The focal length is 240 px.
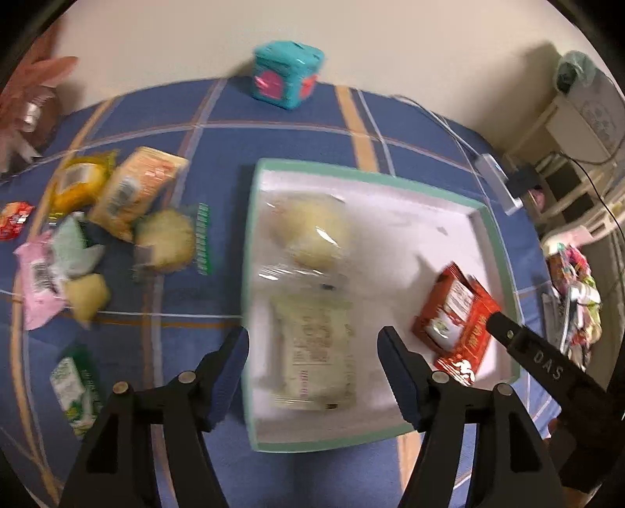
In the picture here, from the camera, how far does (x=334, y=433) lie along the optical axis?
0.15m

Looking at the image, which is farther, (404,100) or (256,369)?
(404,100)

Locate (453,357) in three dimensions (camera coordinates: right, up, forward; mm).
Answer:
(135, -85, 188)

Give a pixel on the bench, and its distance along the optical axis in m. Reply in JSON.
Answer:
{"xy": [297, 141], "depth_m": 0.253}

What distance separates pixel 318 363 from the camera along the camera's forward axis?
6.17 inches

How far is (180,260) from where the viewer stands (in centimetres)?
16.6

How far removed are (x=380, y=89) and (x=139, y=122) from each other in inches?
16.19

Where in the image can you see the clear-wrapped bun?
(308, 231)

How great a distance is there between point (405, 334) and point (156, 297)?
0.22m

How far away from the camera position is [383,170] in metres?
0.26

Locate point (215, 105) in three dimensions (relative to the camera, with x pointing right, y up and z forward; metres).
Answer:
(-0.133, 0.224, 0.255)

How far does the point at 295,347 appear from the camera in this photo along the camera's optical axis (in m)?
0.16

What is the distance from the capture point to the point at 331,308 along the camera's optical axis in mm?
182

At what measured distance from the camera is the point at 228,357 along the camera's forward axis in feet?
0.28

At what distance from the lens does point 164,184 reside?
0.20 m

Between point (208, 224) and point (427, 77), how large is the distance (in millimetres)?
463

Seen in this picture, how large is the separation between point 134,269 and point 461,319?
288mm

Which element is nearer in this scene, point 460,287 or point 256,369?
point 256,369
